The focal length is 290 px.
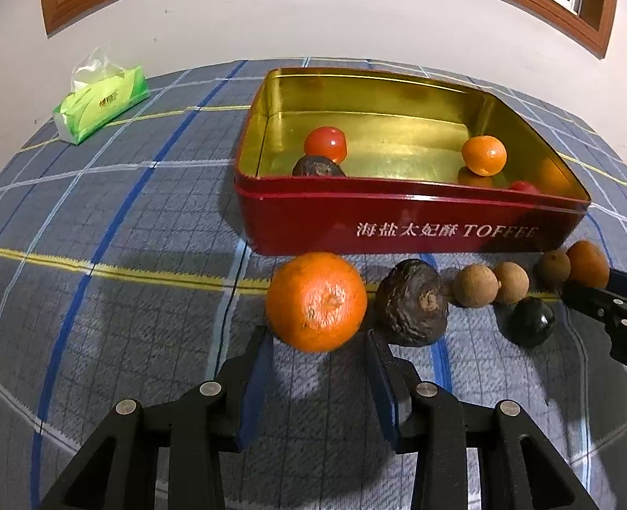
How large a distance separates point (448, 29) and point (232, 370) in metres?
0.718

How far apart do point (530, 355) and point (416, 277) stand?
8.7 centimetres

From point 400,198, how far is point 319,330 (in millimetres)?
68

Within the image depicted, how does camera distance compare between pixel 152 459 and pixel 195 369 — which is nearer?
pixel 152 459

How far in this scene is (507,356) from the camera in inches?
4.64

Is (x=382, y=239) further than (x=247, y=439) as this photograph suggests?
Yes

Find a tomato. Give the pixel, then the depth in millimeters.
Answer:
[326,143], 185 millimeters

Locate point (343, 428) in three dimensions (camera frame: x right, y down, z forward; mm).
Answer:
(12, 71, 103)

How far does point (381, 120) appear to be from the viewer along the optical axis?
0.254 metres

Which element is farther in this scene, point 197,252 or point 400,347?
point 197,252

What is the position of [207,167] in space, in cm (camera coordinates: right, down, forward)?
(-8.3, -6.8, 20.8)

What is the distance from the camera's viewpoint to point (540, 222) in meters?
0.137

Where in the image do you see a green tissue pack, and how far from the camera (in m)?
[100, 103], 0.259 m

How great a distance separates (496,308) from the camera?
0.135 metres

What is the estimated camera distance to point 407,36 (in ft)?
1.533

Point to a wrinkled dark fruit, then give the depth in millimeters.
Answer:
(412, 301), 112 millimeters

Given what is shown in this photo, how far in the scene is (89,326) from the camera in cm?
12.5

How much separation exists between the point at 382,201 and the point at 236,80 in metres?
0.336

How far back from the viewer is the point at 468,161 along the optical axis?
200 mm

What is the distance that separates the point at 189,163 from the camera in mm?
213

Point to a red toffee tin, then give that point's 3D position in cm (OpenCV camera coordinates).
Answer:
(409, 223), at (4.8, -1.6, 13.8)
